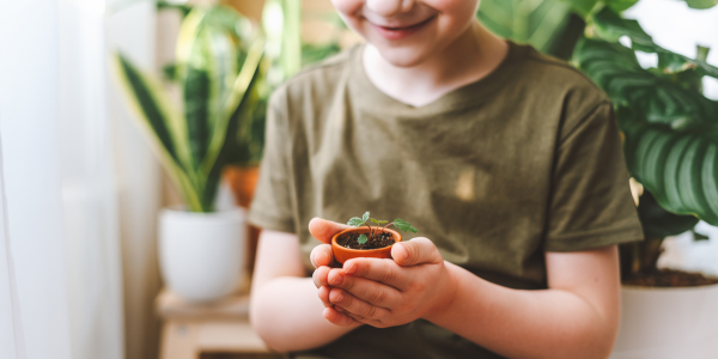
**I'd like the distance from the camera to the snake plant at (x=204, y=99). Measure in mm. Just the number.**
923

**I'd like the distance from the camera to the snake plant leaf at (x=231, y=120). Measure in mm. Just the number.**
917

**I'd like the distance from the camera to the small plant pot at (x=361, y=253). Measure in mm. Just the number.**
497

**I'd like the distance from the camera to the white ceramic planter at (x=201, y=253). Measure in mm. Just the number.**
927

**I'd like the distance from the camera to the point at (x=126, y=165). Measure in mm. Just the number.**
998

